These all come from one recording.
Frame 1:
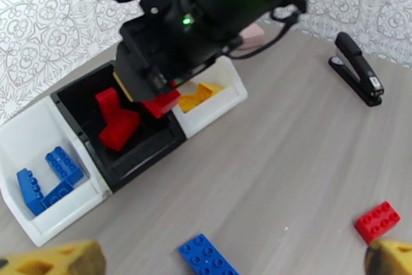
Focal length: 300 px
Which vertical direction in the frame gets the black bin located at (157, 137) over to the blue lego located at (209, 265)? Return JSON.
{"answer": "down"}

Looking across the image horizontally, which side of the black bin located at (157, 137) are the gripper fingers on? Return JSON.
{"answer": "right"}

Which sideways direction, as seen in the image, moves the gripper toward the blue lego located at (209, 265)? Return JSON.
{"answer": "left"}

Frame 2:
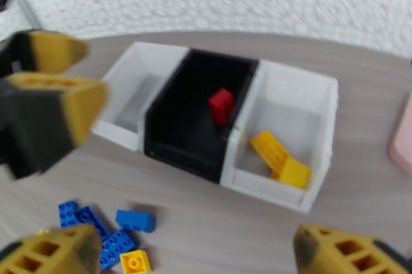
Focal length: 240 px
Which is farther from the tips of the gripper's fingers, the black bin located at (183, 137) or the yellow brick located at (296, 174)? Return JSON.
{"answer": "black bin"}

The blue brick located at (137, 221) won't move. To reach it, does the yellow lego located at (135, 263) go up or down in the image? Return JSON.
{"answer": "up"}

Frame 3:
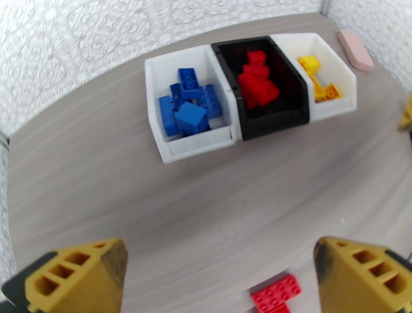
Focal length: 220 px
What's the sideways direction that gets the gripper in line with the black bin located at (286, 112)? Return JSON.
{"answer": "right"}

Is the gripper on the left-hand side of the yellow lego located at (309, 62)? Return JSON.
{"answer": true}

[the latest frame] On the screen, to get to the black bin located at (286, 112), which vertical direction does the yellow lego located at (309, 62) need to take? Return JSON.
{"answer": "down"}

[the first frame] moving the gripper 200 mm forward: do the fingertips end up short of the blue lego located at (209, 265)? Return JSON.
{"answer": false}

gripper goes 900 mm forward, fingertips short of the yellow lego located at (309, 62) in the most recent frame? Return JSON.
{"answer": false}

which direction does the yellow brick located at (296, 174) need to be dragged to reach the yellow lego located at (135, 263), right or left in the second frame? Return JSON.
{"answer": "left"}

